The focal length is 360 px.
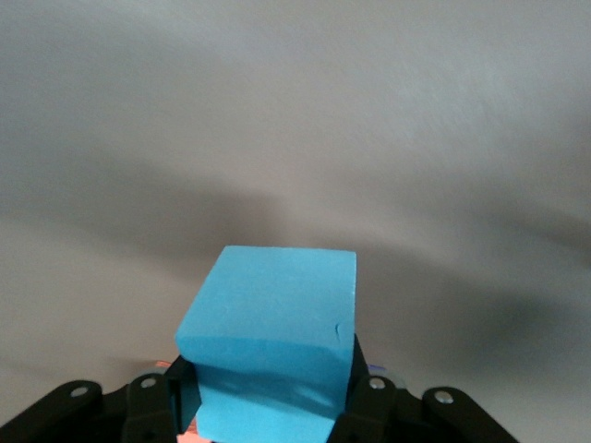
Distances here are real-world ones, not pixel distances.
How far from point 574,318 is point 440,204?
0.159m

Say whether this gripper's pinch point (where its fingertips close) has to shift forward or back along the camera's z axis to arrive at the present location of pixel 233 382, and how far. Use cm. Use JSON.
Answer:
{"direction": "back", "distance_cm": 3.5}

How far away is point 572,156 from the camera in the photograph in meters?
0.242

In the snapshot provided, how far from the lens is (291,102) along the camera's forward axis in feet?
0.749

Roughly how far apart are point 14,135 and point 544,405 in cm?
47.7

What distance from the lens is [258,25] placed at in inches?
8.36

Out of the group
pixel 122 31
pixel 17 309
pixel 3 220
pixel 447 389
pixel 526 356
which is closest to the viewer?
pixel 447 389

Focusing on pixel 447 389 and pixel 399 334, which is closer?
pixel 447 389

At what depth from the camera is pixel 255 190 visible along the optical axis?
0.249 meters

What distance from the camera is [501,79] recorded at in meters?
0.224

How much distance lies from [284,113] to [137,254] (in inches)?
5.91

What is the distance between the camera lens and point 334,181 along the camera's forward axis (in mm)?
247

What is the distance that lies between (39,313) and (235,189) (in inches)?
7.61

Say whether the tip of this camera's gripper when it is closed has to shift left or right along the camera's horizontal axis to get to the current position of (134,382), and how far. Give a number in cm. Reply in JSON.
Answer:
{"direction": "left", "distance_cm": 4.2}

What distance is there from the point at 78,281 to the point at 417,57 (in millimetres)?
289

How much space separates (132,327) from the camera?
290mm

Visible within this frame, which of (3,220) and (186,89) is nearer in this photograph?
(186,89)

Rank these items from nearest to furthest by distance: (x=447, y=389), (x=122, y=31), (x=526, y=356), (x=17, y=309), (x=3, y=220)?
(x=447, y=389) < (x=122, y=31) < (x=3, y=220) < (x=17, y=309) < (x=526, y=356)

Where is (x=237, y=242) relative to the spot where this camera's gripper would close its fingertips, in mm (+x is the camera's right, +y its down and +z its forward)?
(-34, -50, 99)

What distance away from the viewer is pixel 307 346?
118mm

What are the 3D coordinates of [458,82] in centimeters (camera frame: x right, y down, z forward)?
(10.1, -9.0, 22.4)

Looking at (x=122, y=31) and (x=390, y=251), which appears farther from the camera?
(x=390, y=251)

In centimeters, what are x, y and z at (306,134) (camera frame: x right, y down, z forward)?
(0.5, -6.0, 23.6)

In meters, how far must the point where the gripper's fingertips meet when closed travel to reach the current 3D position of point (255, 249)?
0.052

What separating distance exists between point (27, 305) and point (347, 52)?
30.5 centimetres

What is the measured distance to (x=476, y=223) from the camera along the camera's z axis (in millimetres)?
259

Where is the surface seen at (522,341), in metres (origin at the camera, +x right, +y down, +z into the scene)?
(0.188, 0.098, 0.297)
